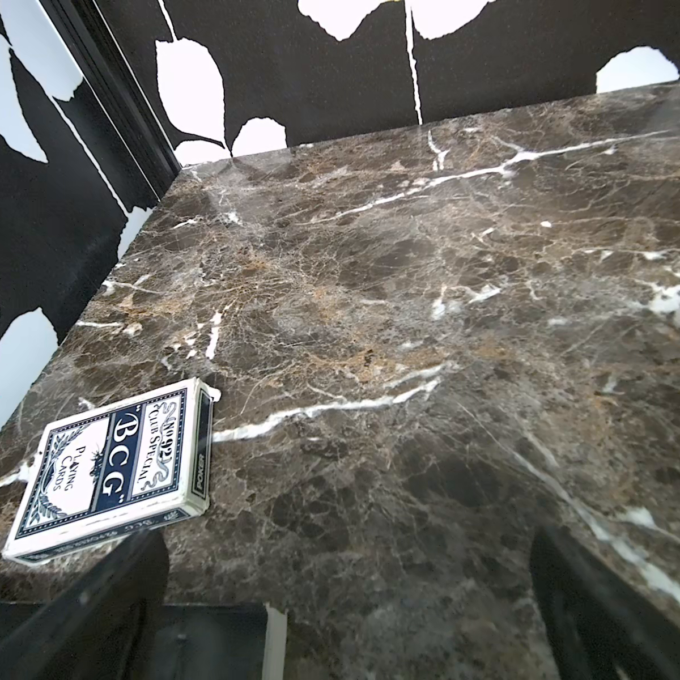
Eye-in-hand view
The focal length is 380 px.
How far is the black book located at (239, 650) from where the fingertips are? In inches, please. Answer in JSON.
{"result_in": 2.8}

